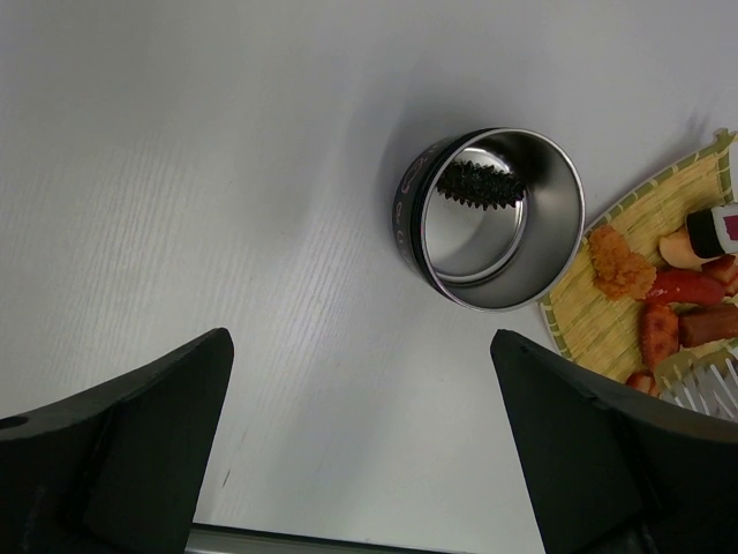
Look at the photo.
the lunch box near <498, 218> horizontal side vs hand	right
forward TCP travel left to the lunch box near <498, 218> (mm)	180
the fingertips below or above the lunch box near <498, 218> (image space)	below
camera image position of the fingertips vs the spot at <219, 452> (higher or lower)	higher
